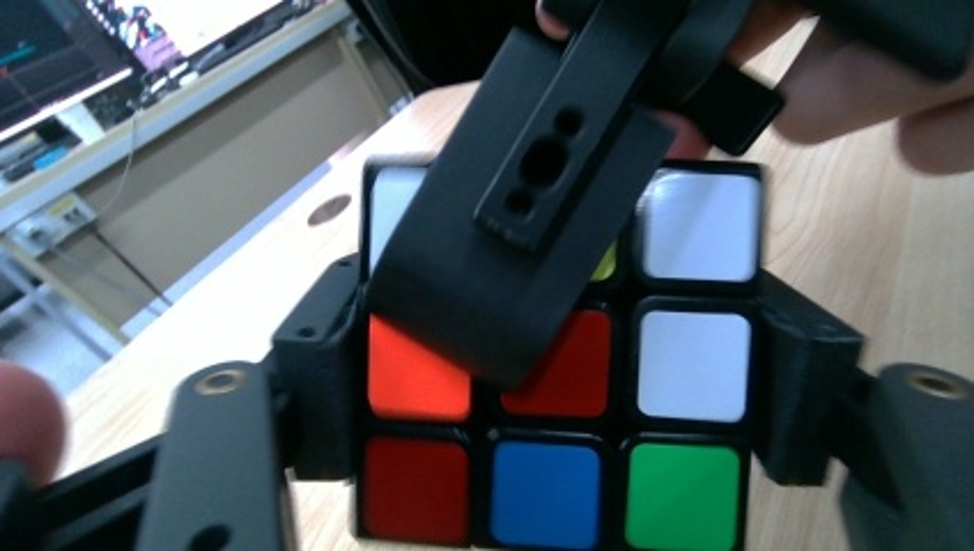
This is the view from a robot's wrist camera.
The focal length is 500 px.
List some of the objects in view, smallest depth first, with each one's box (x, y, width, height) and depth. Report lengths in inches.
white power strip: [7, 193, 89, 64], 48.1 in
computer monitor: [0, 0, 133, 142], 58.9 in

